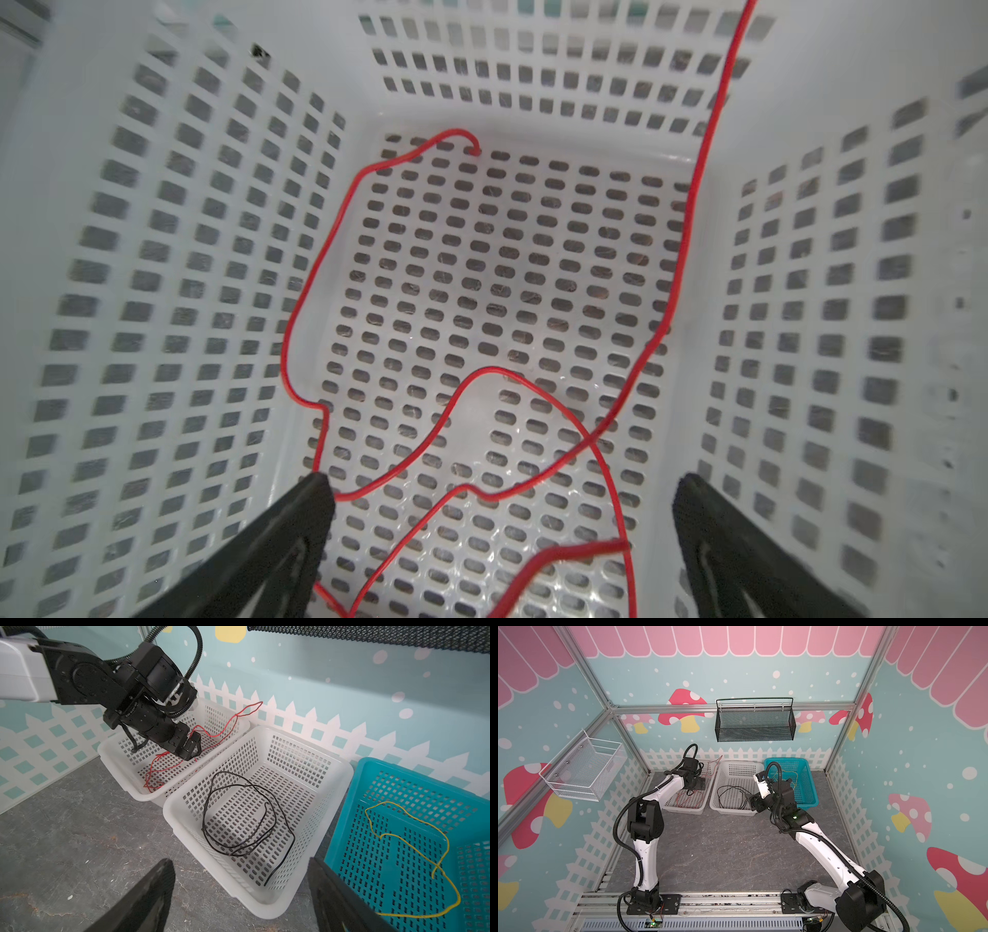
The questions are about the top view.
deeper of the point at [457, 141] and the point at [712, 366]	the point at [457, 141]
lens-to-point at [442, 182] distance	189 mm
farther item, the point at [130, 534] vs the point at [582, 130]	the point at [582, 130]
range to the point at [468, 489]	169 mm
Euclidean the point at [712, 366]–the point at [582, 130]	126 mm
